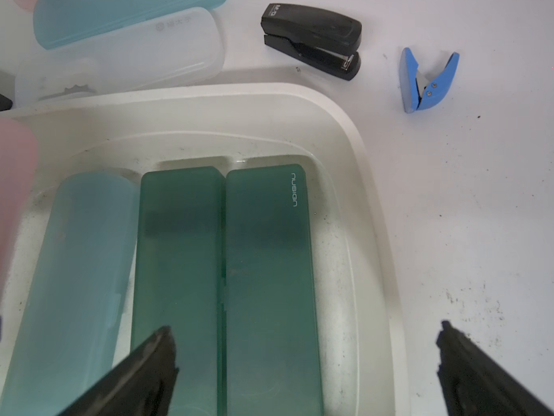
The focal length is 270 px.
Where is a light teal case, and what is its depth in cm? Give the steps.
Position in the image: (73, 283)
Opposite edges: (28, 294), (121, 319)
Span in pixels = sqrt((121 - 28)**2 + (319 - 294)**2) = 96 px
Physical span ~ 8.2 cm
Depth = focal length * physical span / span in pixels = 270 * 8.2 / 96 = 23.1 cm
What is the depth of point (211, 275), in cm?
21.8
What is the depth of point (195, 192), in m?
0.23
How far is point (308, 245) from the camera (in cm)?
22.2
